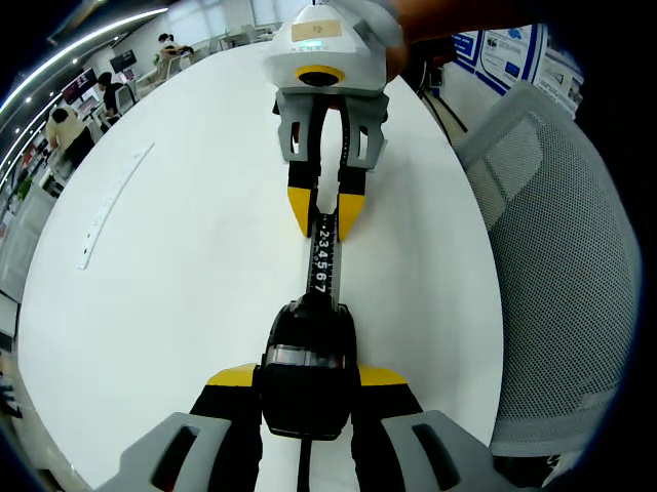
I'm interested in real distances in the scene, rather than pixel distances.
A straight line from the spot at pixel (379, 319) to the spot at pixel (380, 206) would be 11.8 cm long.
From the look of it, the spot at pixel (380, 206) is 22.0 cm from the camera.
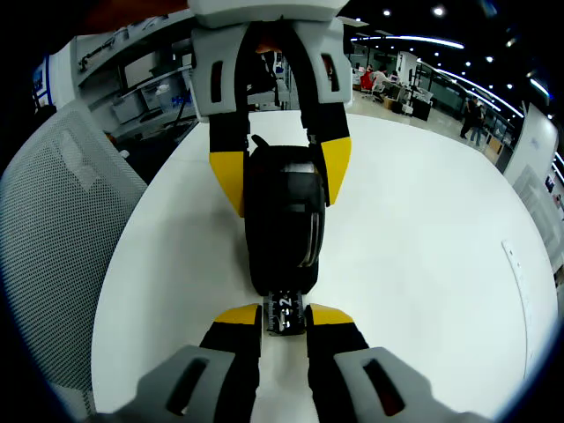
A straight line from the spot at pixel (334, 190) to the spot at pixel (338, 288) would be 7.6 cm long.
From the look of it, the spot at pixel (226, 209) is 19.2 cm from the camera.
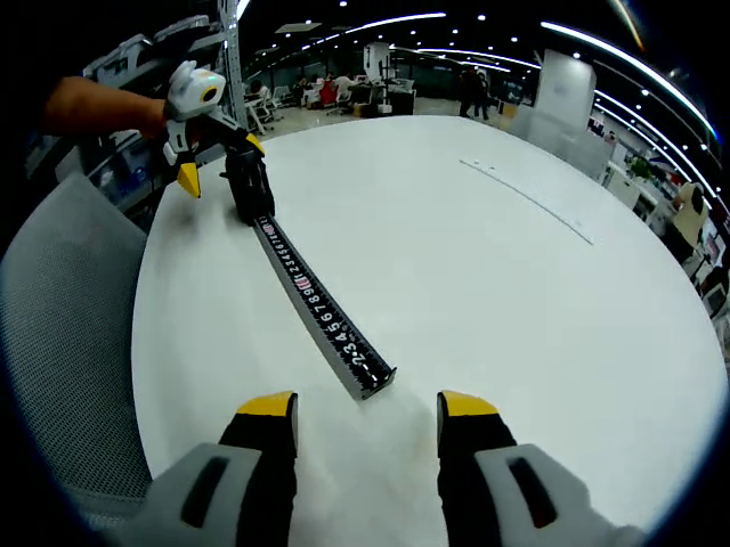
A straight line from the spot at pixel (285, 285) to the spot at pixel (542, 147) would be 106.8 cm long.
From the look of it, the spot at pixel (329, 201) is 29.9 cm from the camera.
